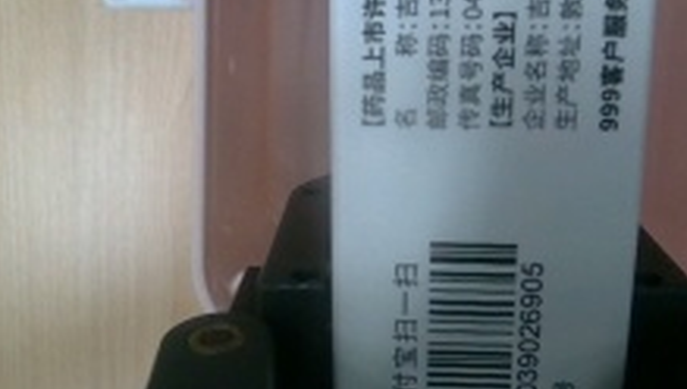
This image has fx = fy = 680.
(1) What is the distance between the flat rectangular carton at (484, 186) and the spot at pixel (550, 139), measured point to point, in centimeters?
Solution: 0.8
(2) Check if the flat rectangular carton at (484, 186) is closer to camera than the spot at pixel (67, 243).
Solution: Yes.
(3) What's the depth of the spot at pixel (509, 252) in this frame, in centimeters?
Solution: 7.0
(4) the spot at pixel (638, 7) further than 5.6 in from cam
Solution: No.
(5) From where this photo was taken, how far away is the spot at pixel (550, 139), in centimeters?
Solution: 6.7
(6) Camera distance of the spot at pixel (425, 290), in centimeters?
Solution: 7.2
